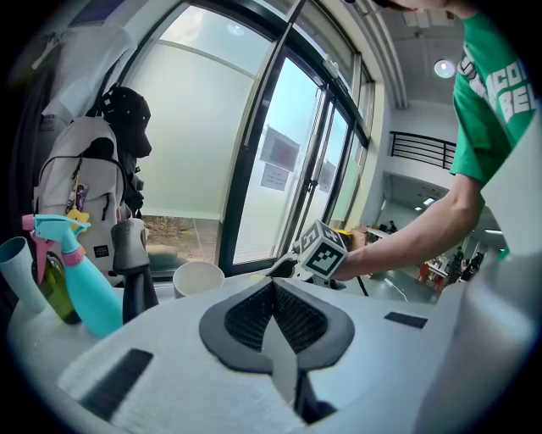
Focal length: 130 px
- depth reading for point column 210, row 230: 107.3 centimetres
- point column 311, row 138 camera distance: 127.0 centimetres
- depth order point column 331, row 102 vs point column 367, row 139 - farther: point column 367, row 139
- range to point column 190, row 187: 83.3 centimetres
